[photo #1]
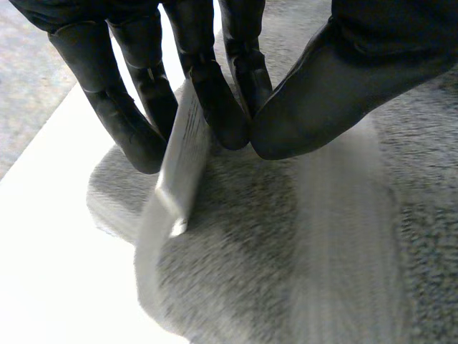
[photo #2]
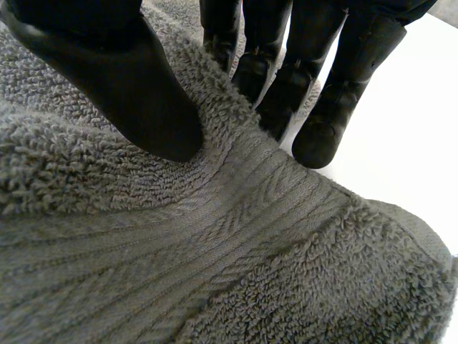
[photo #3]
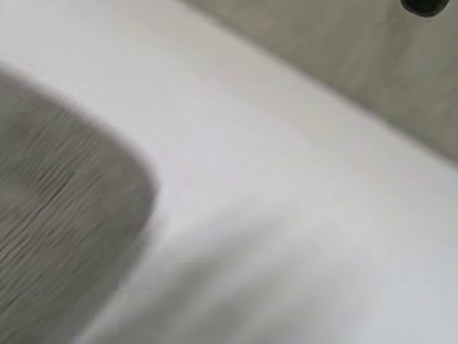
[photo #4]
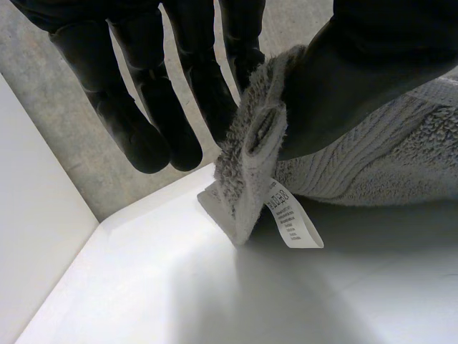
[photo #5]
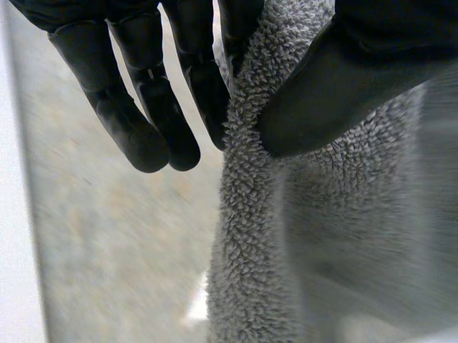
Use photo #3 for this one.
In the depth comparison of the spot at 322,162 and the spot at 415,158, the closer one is the spot at 322,162.
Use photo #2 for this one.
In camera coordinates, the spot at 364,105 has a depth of 26.1 centimetres.
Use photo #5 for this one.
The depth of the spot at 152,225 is 57.1 centimetres.
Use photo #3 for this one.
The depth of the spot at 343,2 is 61.8 centimetres.
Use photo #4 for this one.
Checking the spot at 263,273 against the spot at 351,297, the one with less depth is the spot at 351,297.
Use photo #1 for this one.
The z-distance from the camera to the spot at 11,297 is 28.7 centimetres.
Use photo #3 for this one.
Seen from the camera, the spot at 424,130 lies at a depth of 60.7 centimetres.
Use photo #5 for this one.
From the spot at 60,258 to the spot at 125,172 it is 21.6 centimetres.
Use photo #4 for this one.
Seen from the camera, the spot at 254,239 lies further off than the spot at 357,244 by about 6.9 centimetres.
